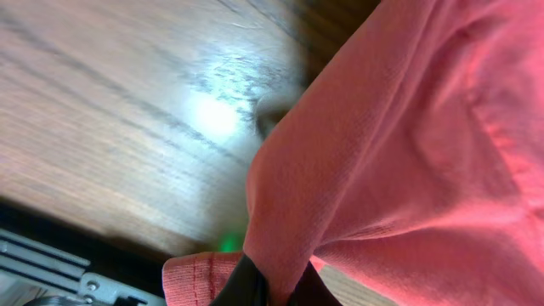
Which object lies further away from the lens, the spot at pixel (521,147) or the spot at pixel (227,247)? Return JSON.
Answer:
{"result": "spot at pixel (227,247)"}
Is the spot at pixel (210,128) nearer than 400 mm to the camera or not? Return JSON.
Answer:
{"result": true}
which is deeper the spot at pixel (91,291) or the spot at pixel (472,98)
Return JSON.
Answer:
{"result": "spot at pixel (91,291)"}
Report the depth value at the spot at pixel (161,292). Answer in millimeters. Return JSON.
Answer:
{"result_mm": 214}
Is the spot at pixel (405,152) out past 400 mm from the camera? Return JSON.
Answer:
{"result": false}
